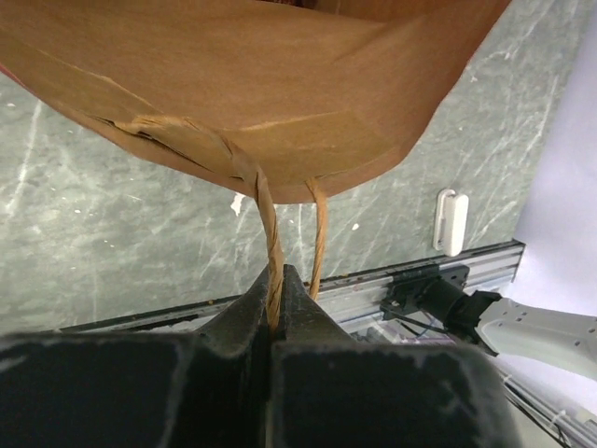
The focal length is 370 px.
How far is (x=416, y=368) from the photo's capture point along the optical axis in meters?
0.034

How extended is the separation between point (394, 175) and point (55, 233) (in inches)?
15.46

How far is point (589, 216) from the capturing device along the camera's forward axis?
66.3 centimetres

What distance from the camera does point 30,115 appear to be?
27.3 cm

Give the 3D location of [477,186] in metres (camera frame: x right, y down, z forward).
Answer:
(0.299, -0.067, 0.605)

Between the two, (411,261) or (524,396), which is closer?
(411,261)

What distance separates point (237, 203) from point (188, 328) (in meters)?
0.155

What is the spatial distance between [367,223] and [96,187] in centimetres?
33.3

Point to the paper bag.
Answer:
(281,93)

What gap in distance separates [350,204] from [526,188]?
1.413 feet

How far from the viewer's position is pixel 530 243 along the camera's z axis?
76.0cm

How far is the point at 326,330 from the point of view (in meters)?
0.083

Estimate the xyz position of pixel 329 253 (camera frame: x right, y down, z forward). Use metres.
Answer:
(0.043, 0.036, 0.488)

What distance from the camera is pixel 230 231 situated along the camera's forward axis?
0.400 meters

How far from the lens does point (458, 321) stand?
21.02 inches

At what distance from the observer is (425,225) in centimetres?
57.1

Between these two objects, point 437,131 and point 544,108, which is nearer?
point 437,131
